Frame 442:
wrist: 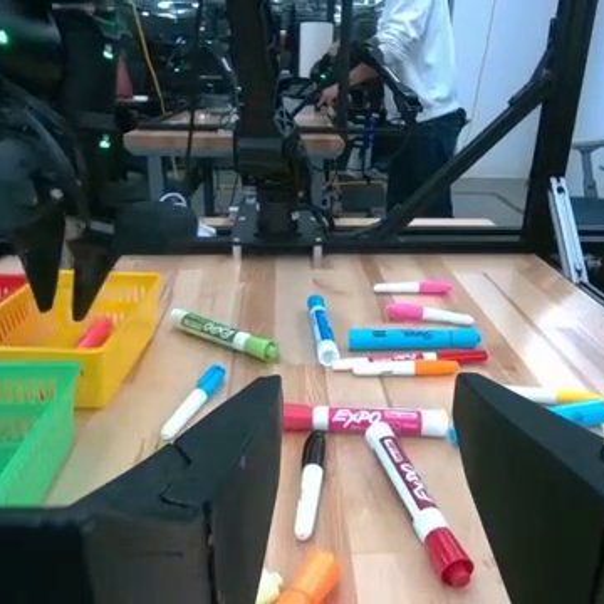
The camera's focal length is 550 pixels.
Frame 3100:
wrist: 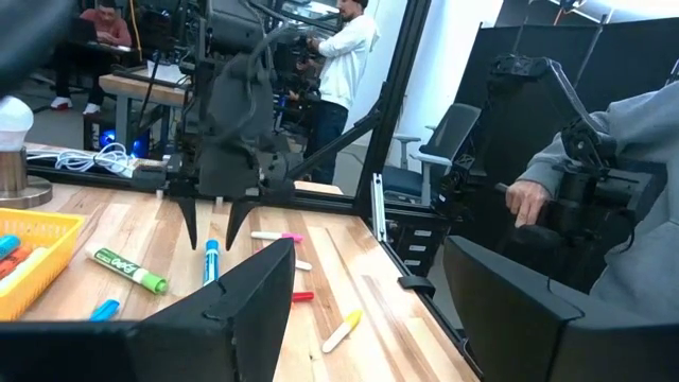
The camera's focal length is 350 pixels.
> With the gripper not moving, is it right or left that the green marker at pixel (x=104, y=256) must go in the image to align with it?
right
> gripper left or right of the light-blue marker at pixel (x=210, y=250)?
right
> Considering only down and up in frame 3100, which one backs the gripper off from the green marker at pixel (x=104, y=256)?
up
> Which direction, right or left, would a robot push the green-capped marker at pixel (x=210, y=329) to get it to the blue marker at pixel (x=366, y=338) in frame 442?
right
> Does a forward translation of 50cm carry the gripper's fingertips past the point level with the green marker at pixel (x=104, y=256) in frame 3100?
Yes
